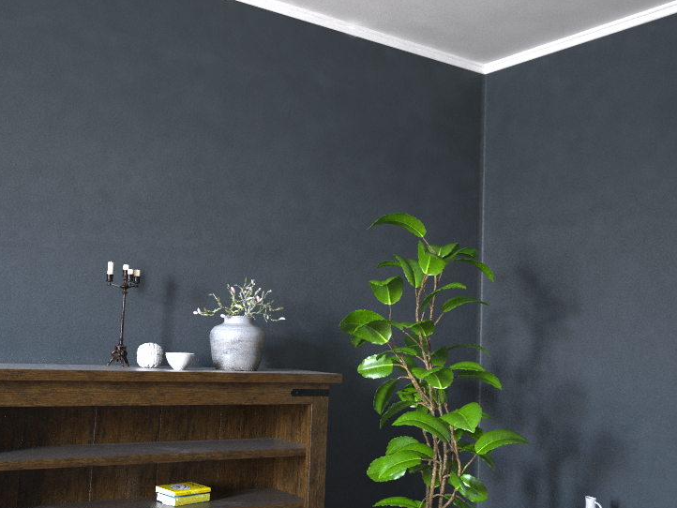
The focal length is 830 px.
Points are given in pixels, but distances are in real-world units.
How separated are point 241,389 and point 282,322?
685mm

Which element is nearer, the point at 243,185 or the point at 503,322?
the point at 243,185

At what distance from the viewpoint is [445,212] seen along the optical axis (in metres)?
4.77

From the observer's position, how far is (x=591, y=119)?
437 centimetres

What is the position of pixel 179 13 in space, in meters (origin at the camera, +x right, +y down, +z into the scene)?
(-0.74, -1.13, 3.84)

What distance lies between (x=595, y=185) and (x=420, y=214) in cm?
94

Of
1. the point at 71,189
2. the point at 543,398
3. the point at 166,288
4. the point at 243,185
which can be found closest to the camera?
the point at 71,189

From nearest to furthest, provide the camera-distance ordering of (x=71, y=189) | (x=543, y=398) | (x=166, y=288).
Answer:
(x=71, y=189) → (x=166, y=288) → (x=543, y=398)

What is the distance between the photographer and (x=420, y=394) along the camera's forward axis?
3.65 m

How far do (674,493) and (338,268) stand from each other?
6.15 feet

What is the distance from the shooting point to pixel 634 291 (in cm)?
408

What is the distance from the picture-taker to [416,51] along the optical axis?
470cm

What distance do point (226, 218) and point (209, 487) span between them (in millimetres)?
1224

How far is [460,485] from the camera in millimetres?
3166

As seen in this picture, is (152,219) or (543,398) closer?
(152,219)

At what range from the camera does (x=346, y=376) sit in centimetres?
429

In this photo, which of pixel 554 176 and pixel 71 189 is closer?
pixel 71 189

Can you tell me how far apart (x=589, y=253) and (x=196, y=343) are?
2041 mm

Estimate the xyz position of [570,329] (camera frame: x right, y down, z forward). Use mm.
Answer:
(1200, 390, 4360)

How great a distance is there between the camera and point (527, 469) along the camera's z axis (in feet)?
14.8

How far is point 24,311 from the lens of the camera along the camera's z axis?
11.0 ft

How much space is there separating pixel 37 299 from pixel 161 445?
31.5 inches

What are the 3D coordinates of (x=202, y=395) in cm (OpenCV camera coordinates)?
(-55, 57, 334)
